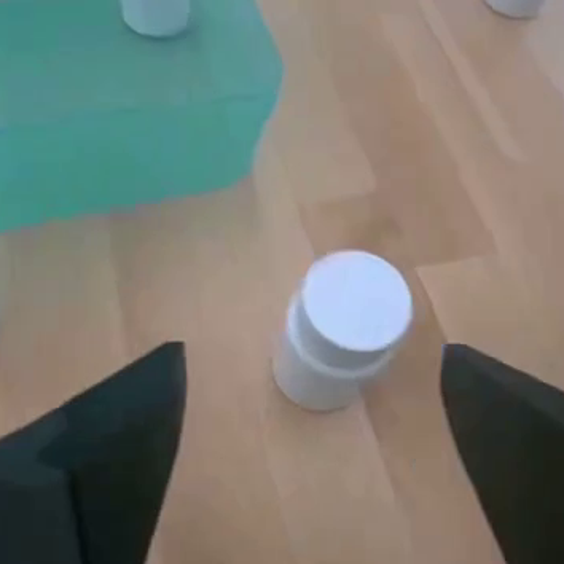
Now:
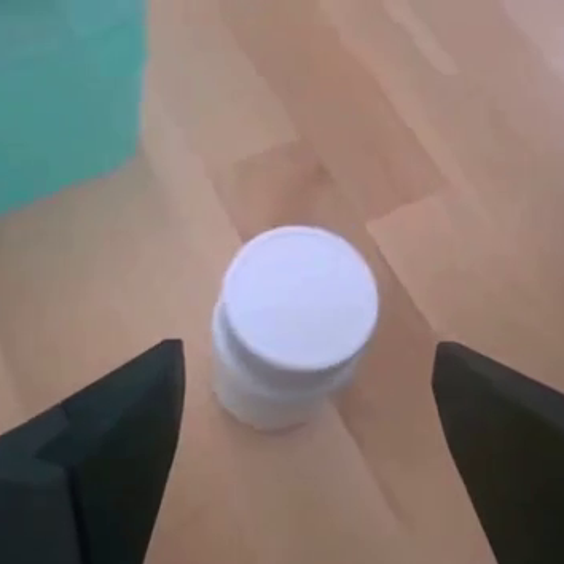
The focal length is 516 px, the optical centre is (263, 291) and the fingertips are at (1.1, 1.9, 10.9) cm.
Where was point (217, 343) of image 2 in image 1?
[289, 325]
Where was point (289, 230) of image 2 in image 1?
[356, 253]
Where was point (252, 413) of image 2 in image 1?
[299, 391]
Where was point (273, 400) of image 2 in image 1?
[320, 374]
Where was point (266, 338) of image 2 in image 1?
[327, 321]
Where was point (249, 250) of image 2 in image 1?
[326, 262]
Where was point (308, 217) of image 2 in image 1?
[372, 252]
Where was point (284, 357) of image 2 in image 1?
[337, 338]
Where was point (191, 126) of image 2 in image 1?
[293, 167]
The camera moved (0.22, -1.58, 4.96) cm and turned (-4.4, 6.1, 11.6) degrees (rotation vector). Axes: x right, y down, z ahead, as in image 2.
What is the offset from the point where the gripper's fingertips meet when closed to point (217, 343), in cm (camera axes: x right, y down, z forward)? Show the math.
Match in image 1: (289, 325)
Lens distortion: small
Corrected for the turn = (289, 325) rotated by (4.4, -6.1, -11.6) degrees = (237, 285)
Disparity in y = 285 - 343 = -58 px
Pixels from centre = 285 - 291 = -6 px
Depth = (focal length * move down - pixels from centre * move ahead) / disparity = (516 * (-1.58) - (-6) * 4.96) / (-58) = (-815.28 - (-29.76)) / (-58) = -785.52 / (-58) = 13.5 cm
Right of the camera = (x - centre x) * depth / focal length = (217 - 263) * 13.5 / 516 = -1.2 cm
Down from the camera = (y - centre y) * depth / focal length = (343 - 291) * 13.5 / 516 = 1.4 cm
From the fingertips = (right, down, depth) - fingertips = (-1.2, 1.4, 13.5) - (1.1, 1.9, 10.9) = (-2.3, -0.5, 2.6) cm
If I closed now, would that point be between the fingertips? no
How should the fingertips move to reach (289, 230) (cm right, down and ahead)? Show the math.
Match in image 1: (356, 253)
Lens distortion: small
Corrected for the turn = (356, 253) rotated by (4.4, -6.1, -11.6) degrees = (288, 201)
Disparity in y = 201 - 230 = -29 px
Pixels from centre = 201 - 291 = -90 px
Depth = (focal length * move down - pixels from centre * move ahead) / disparity = (516 * (-1.58) - (-90) * 4.96) / (-29) = (-815.28 - (-446.4)) / (-29) = -368.88 / (-29) = 12.7 cm
Right of the camera = (x - centre x) * depth / focal length = (289 - 263) * 12.7 / 516 = 0.6 cm
Down from the camera = (y - centre y) * depth / focal length = (230 - 291) * 12.7 / 516 = -1.5 cm
From the fingertips = (right, down, depth) - fingertips = (0.6, -1.5, 12.7) - (1.1, 1.9, 10.9) = (-0.5, -3.4, 1.8) cm
If I closed now, would that point be between the fingertips? no
